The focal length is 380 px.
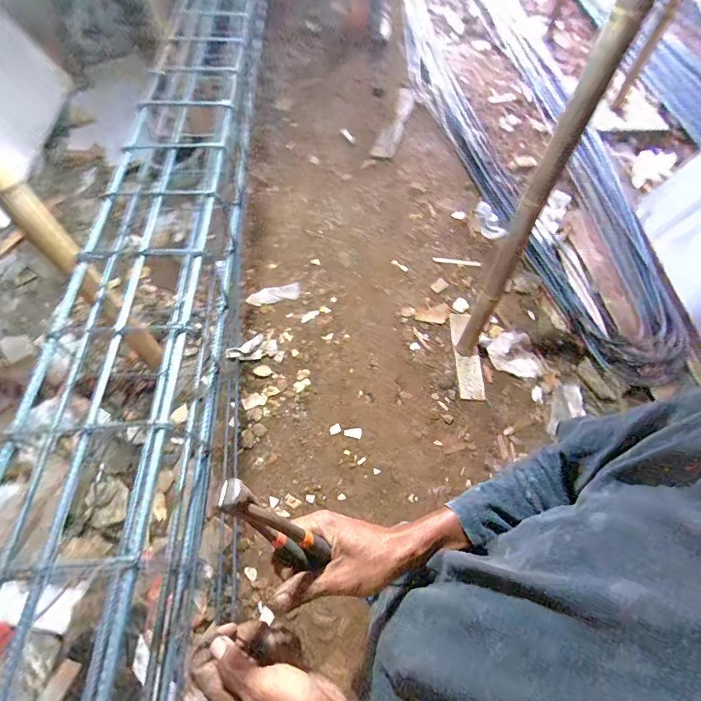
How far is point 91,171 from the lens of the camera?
7.118ft

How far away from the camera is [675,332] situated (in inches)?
50.89

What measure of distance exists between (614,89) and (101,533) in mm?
3192

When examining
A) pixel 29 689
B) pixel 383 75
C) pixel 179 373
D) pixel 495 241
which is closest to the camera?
pixel 29 689

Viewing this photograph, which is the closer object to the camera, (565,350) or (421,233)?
(565,350)

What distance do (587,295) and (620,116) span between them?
1.258m

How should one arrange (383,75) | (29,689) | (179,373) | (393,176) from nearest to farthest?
(29,689) < (179,373) < (393,176) < (383,75)

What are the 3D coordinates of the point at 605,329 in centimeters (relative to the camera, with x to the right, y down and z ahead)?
(93.5, -7.8, 140.9)

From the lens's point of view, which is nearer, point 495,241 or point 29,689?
point 29,689

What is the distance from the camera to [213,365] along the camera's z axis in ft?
4.909

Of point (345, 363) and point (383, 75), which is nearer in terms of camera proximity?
point (345, 363)

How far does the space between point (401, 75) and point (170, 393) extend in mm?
2053

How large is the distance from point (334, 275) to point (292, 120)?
3.977 ft

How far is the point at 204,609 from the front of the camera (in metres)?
1.151

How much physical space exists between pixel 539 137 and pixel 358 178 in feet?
3.270

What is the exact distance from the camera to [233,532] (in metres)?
1.273

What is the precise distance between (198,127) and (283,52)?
189.1 cm

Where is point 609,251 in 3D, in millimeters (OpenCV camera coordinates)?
(1089, -415, 1614)

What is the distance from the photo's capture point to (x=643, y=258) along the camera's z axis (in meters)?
1.592

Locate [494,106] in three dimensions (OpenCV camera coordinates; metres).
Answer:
(0.791, -1.343, 2.109)

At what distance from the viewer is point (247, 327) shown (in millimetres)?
1583

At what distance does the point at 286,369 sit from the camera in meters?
1.515

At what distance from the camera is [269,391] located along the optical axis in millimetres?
1478
